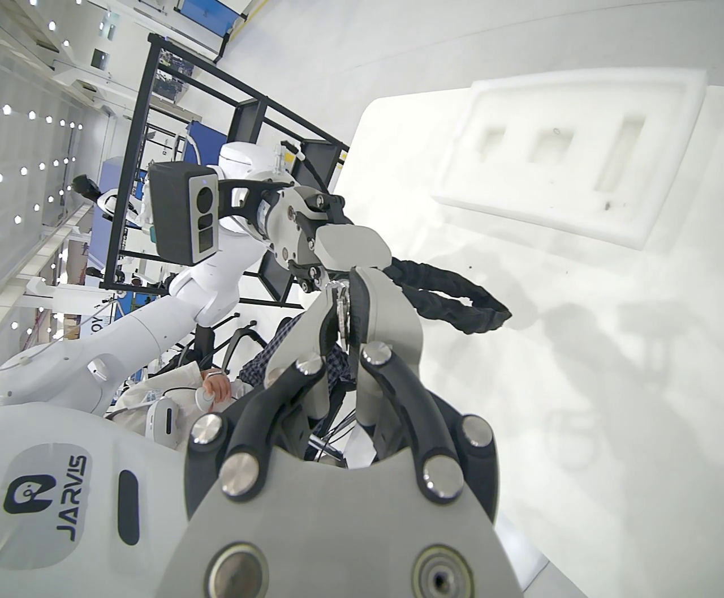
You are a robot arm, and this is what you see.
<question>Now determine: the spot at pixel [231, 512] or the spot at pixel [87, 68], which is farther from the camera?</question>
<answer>spot at pixel [87, 68]</answer>
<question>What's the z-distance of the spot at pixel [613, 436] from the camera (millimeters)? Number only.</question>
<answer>285</answer>
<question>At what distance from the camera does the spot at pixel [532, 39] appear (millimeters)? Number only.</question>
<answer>988</answer>
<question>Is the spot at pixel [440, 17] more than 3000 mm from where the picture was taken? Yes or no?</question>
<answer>no</answer>
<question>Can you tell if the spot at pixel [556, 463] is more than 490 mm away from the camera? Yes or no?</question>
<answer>no</answer>
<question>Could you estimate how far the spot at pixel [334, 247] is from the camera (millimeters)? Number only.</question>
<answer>176</answer>
